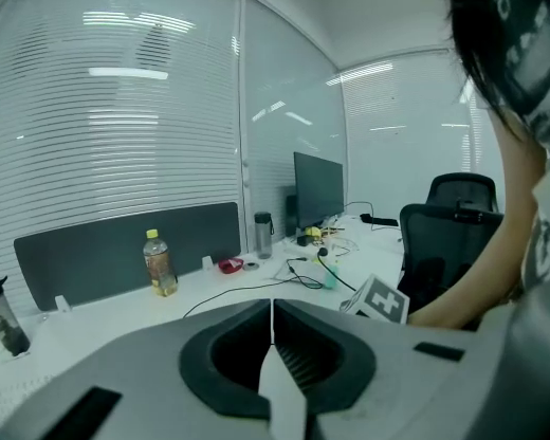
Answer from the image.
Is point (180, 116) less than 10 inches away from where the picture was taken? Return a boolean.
False
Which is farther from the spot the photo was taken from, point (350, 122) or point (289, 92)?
Farther: point (350, 122)
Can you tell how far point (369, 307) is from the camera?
I'd say 5.7 inches.
